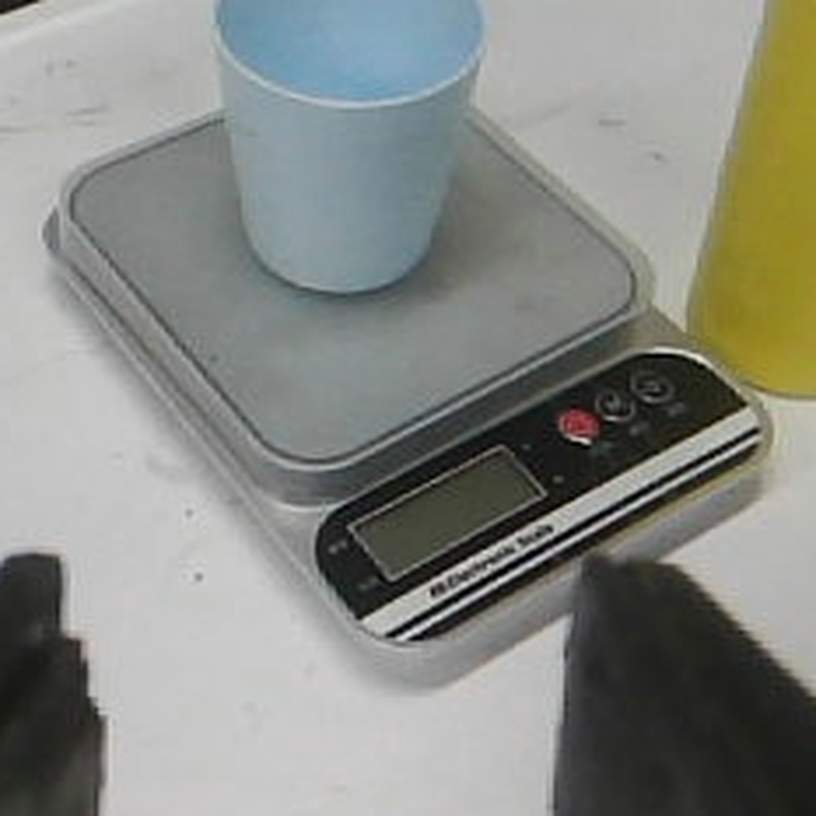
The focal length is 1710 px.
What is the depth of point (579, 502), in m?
0.474
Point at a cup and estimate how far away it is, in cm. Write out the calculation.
Position in the image: (351, 43)
Edge pixels: (225, 115), (464, 115)
Size in the image = 464 − 225 = 239 px
Physical size ≈ 6.4 cm
Depth = focal length × physical size / size in the image = 1710 × 6.4 / 239 = 45.8 cm
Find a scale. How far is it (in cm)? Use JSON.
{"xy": [481, 422], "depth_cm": 49.0}
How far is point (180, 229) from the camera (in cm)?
52.2
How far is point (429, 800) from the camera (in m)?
0.431
